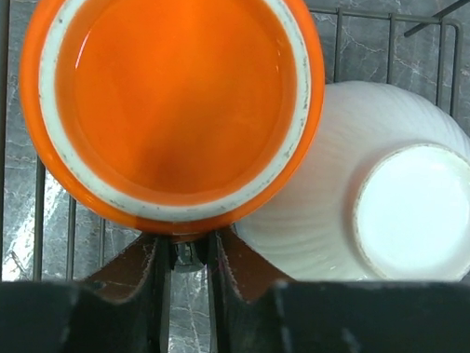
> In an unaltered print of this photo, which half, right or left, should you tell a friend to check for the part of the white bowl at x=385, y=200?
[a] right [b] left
[a]
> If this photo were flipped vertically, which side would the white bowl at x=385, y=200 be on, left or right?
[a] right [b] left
[a]
